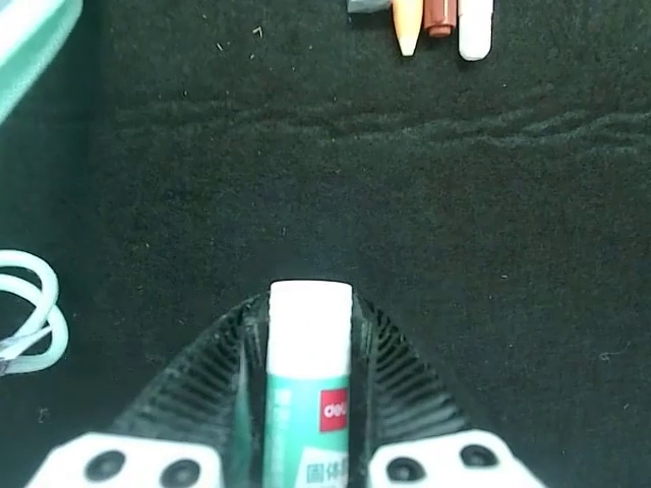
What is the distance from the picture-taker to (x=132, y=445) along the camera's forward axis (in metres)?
0.078

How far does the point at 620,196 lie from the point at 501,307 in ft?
0.235

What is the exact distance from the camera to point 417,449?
7.8 centimetres

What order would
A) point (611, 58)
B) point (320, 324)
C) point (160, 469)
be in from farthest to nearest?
1. point (611, 58)
2. point (320, 324)
3. point (160, 469)

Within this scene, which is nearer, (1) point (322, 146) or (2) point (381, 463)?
(2) point (381, 463)

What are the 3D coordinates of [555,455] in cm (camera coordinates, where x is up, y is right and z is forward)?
(-10.9, 11.8, 23.1)

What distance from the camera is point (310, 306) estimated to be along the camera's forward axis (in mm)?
117

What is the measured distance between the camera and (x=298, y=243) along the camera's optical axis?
0.695ft

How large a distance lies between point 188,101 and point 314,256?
0.088 meters

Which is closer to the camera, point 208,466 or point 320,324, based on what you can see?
point 208,466

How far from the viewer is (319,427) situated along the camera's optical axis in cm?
11.0

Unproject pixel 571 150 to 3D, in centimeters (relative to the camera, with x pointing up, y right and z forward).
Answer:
(3.8, 11.1, 20.5)

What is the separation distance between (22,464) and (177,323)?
107 mm

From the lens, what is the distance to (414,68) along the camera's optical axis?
0.646 ft

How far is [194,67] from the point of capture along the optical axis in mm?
196

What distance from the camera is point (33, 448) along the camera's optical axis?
0.225 meters

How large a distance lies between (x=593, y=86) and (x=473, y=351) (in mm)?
129
